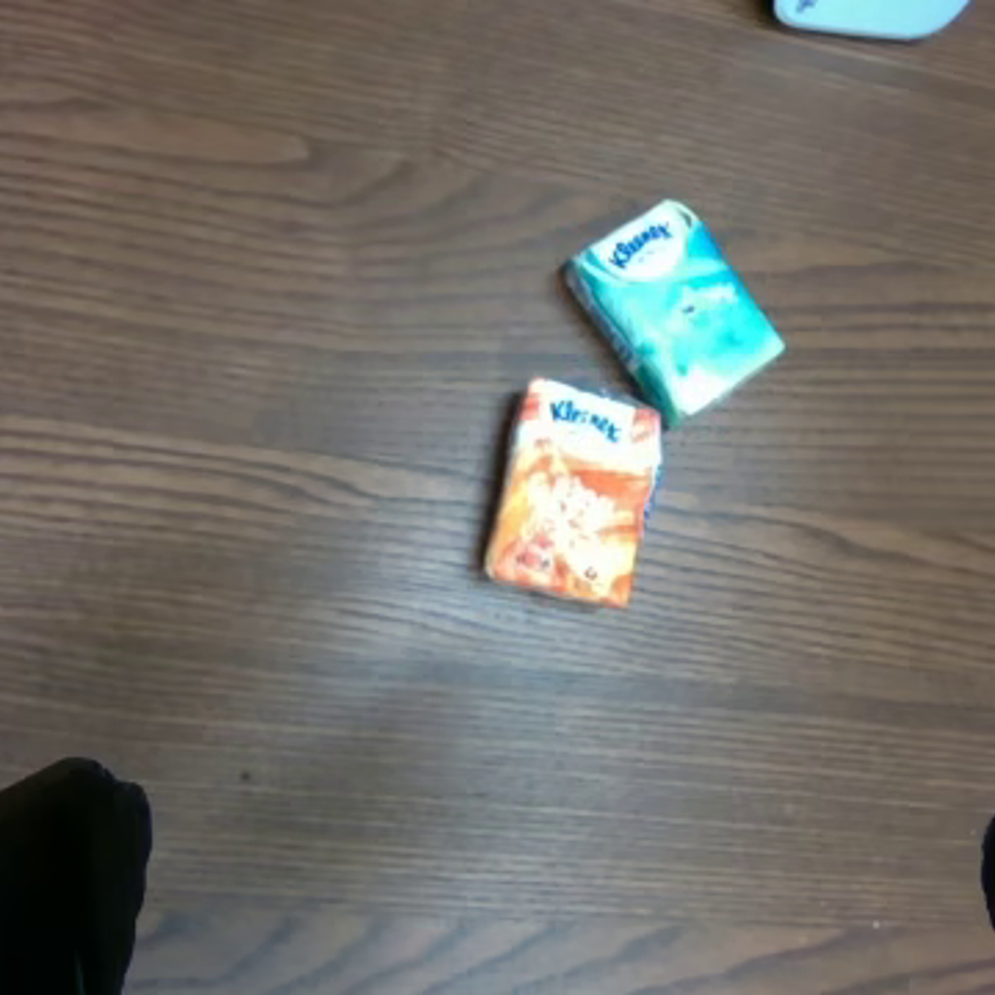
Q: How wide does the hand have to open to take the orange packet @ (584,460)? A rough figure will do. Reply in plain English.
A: Close to 0.05m.
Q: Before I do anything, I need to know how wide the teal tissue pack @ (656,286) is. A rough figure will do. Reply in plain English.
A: Just about 0.05m.
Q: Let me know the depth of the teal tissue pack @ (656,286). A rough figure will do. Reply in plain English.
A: About 0.34m from the camera.
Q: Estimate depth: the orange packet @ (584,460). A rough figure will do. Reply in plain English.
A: Roughly 0.32m.
